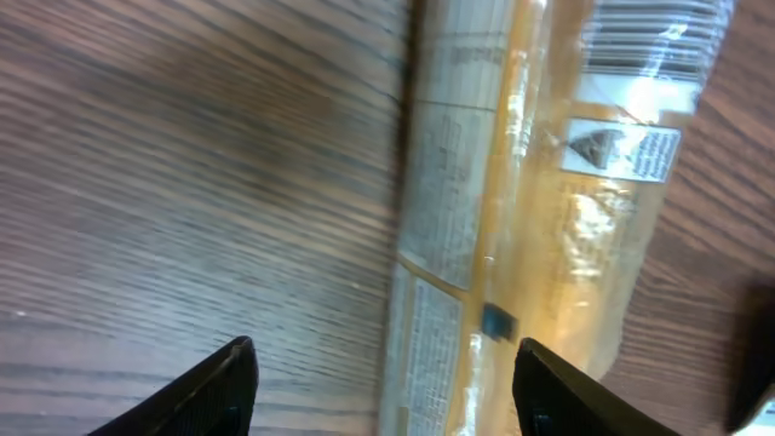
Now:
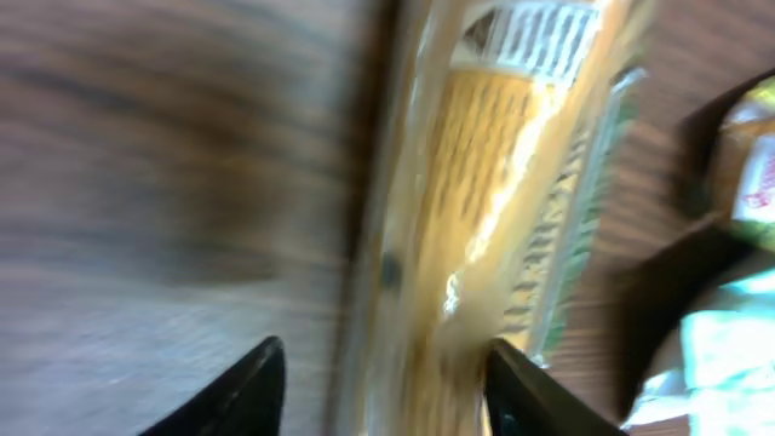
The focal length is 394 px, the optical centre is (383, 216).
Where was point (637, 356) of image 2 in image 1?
[759, 373]
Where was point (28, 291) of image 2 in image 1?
[331, 203]
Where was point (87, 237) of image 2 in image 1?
[376, 172]
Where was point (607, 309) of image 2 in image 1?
[739, 319]
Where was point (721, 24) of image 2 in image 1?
out of view
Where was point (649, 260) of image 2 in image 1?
out of view
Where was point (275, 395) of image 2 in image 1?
on the gripper
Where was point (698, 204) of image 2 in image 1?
out of view
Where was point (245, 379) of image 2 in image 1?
on the gripper
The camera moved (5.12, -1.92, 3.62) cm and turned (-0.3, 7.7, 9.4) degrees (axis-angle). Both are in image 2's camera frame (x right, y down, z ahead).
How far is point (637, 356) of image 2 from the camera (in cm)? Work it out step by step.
Match in image 1: (759, 373)
Lens distortion: small
With the camera's turn undone = (759, 373) rotated by (0.3, -7.7, -9.4) degrees = (686, 301)
Parallax in y = 301 - 356 = -55 px
Pixels from centre = 301 - 216 = 85 px
Depth = (focal length × move down - pixels from centre × move ahead) / parallax = (394 × (-1.92) - 85 × 3.62) / (-55) = (-756.48 - 307.7) / (-55) = -1064.18 / (-55) = 19.3 cm
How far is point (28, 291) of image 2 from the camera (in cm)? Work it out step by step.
Match in image 1: (331, 203)
Lens distortion: small
With the camera's turn undone = (331, 203) rotated by (0.3, -7.7, -9.4) degrees = (274, 214)
Parallax in x = 274 - 28 = 246 px
Pixels from centre = 274 - 383 = -109 px
Depth = (focal length × move right - pixels from centre × move ahead) / parallax = (394 × 5.12 - (-109) × 3.62) / 246 = (2017.28 - (-394.58)) / 246 = 2411.86 / 246 = 9.8 cm
